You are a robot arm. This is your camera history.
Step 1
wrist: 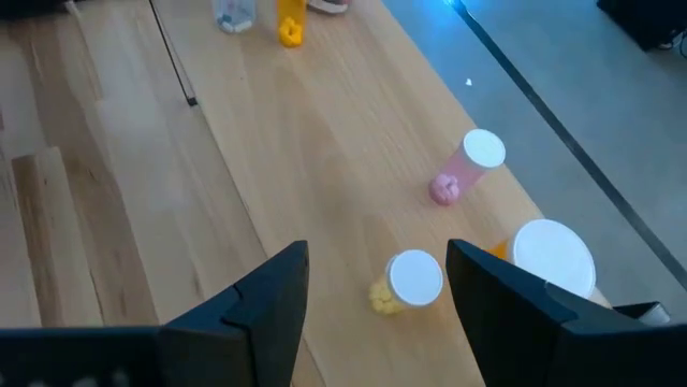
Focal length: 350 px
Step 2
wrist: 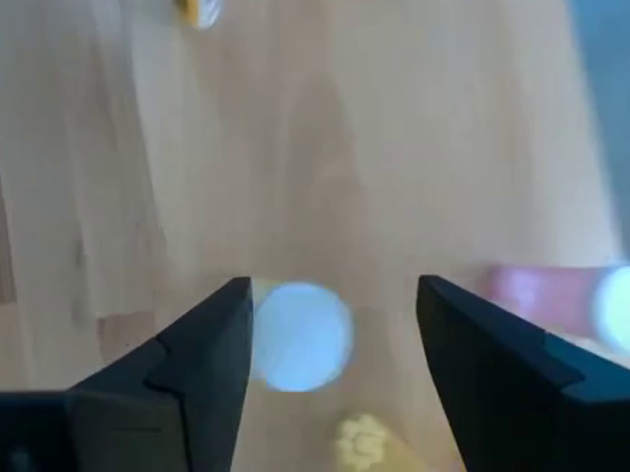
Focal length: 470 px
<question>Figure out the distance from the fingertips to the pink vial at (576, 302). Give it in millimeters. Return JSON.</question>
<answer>{"result_mm": 83}</answer>
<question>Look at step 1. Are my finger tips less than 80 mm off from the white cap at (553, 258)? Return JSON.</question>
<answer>{"result": false}</answer>
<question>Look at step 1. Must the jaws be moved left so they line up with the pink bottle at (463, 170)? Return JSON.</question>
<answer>{"result": false}</answer>
